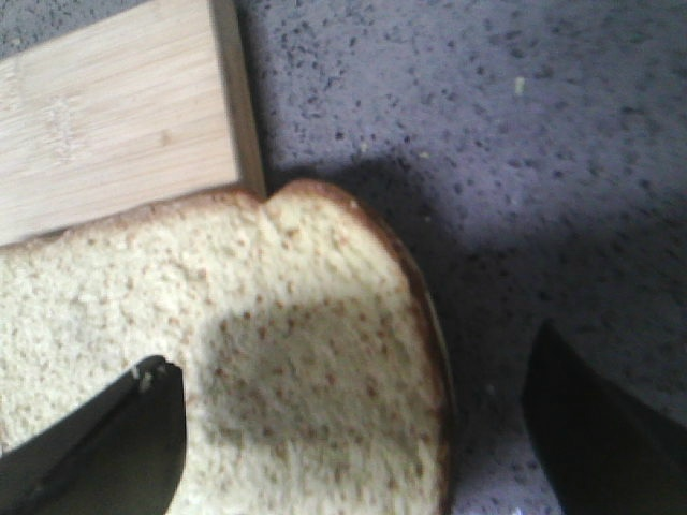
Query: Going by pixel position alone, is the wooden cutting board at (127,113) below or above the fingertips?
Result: above
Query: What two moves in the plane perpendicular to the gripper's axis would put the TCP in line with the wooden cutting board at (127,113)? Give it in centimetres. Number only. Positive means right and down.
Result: -7.1, -5.1
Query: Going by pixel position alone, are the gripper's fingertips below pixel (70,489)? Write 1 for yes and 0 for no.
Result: 0
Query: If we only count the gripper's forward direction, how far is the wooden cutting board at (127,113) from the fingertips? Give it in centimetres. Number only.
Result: 7.5
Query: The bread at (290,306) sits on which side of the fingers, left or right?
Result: left
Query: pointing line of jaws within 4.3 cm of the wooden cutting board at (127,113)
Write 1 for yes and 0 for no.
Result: 0
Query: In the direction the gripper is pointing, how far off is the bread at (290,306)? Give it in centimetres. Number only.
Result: 2.2
